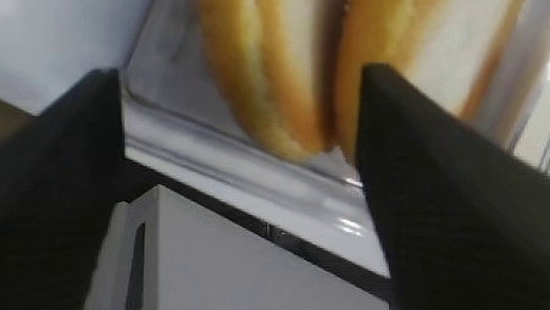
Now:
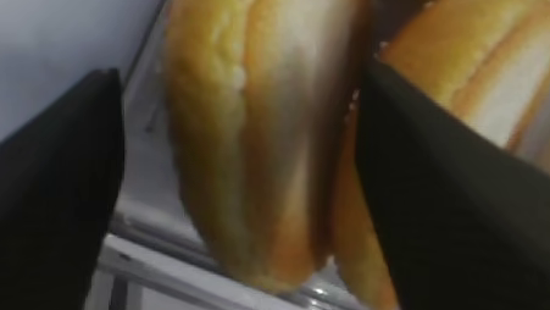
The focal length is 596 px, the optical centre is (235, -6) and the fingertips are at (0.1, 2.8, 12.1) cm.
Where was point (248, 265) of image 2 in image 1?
[265, 114]
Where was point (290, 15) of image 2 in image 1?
out of view
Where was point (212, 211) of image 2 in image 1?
[235, 62]
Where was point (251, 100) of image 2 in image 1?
out of view
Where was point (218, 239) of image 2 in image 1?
[239, 92]
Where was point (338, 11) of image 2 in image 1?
out of view
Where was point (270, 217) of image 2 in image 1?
[284, 75]
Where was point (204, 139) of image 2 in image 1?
[228, 3]
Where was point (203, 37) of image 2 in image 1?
out of view
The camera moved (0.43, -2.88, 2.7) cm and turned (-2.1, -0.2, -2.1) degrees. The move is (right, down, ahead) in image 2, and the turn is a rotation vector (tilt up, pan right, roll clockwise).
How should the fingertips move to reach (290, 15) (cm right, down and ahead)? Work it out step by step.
Same point in image 1: out of view, so can't triangulate
Depth by eye ≈ 12.3 cm
Right of the camera = (x − centre x) × depth ÷ focal length = (290 − 235) × 12.3 ÷ 596 = 1.1 cm
Down from the camera = (y − centre y) × depth ÷ focal length = (15 − (-6)) × 12.3 ÷ 596 = 0.4 cm
Offset = (right, down, depth) − fingertips = (1.1, 0.4, 12.3) − (0.1, 2.8, 12.1) = (1.0, -2.4, 0.2) cm
If I closed now, would that point be between the fingertips? no
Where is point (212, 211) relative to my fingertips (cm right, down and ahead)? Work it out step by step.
Same point in image 1: (235, 62)
Lens distortion: small
With the camera's turn undone = (235, 62) rotated by (2.1, 0.2, 2.1) degrees = (235, 40)
Shift in y = 40 − 211 = -171 px
Pixels from centre = 40 − (-6) = 46 px
Depth = (focal length × move down − pixels from centre × move ahead) ÷ shift = (596 × (-2.88) − 46 × 2.7) ÷ (-171) = (-1716.48 − 124.2) ÷ (-171) = -1840.68 ÷ (-171) = 10.8 cm
Right of the camera = (x − centre x) × depth ÷ focal length = (212 − 235) × 10.8 ÷ 596 = -0.4 cm
Down from the camera = (y − centre y) × depth ÷ focal length = (211 − (-6)) × 10.8 ÷ 596 = 3.9 cm
Offset = (right, down, depth) − fingertips = (-0.4, 3.9, 10.8) − (0.1, 2.8, 12.1) = (-0.5, 1.1, -1.3) cm
If I closed now, would that point be between the fingertips? yes
